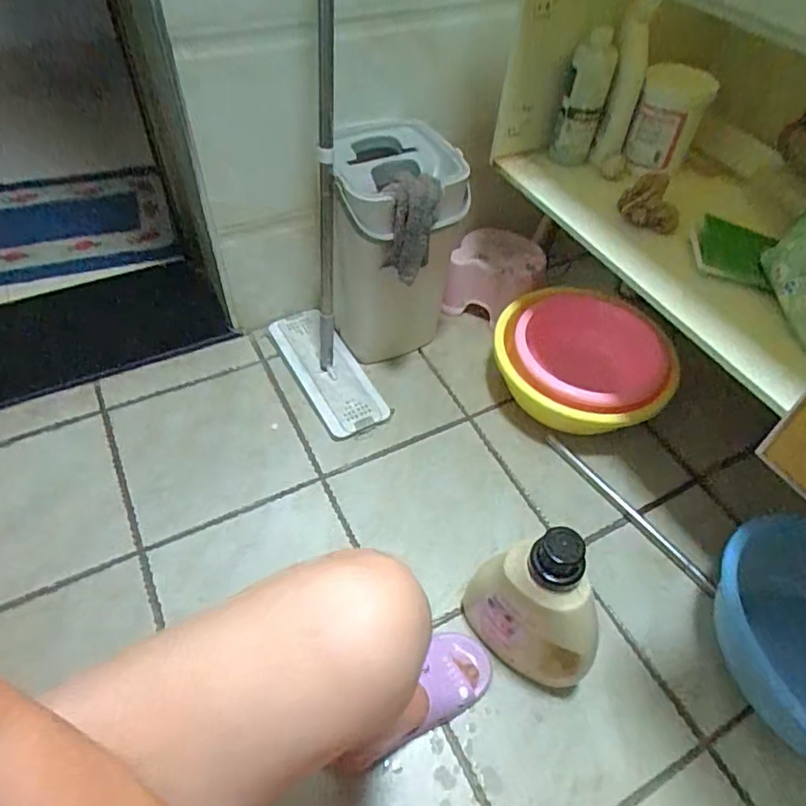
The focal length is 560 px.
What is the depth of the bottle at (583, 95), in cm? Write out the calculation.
Opposite edges: (605, 24), (564, 166)
Real span ≈ 22.8 cm
Span in pixels = sqrt((605 - 564)^2 + (166 - 24)^2) = 148 px
Depth = focal length * real span / span in pixels = 560 * 22.8 / 148 = 86.3 cm
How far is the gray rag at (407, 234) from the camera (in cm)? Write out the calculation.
Opposite edges: (424, 173), (406, 284)
Real span ≈ 17.9 cm
Span in pixels = sqrt((424 - 406)^2 + (284 - 173)^2) = 112 px
Depth = focal length * real span / span in pixels = 560 * 17.9 / 112 = 89.5 cm
